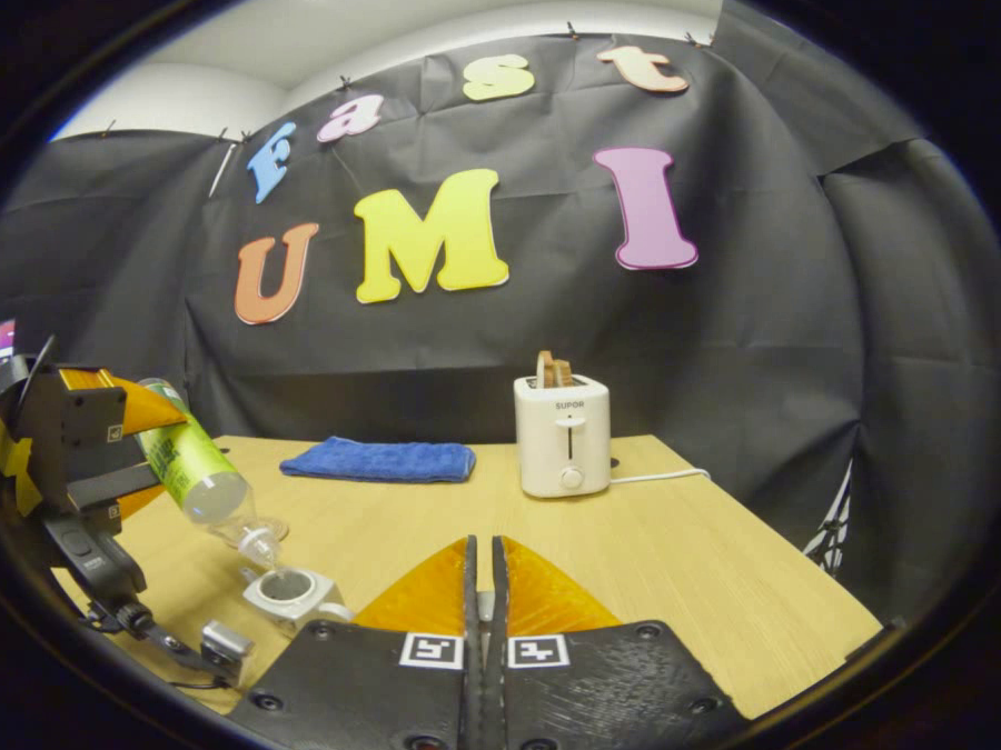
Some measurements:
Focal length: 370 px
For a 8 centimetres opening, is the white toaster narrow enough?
No
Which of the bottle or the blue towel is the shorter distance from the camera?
The bottle
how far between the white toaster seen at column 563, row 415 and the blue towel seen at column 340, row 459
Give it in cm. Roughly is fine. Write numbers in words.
Forty-four centimetres
